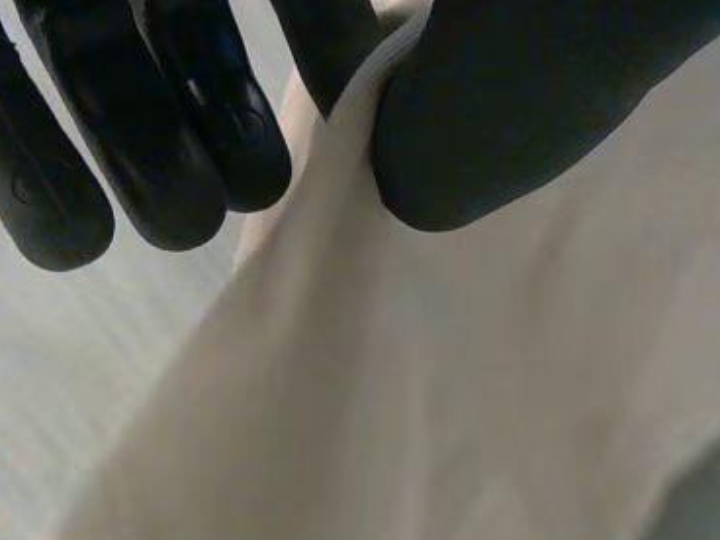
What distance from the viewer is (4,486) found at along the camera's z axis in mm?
585

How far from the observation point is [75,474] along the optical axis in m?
0.604

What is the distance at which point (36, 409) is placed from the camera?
0.601 meters

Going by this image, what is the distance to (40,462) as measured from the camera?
1.956ft

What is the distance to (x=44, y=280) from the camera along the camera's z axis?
2.024 feet

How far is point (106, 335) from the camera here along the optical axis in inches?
24.74

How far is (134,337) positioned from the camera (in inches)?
25.03

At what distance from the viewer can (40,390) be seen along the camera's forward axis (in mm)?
604
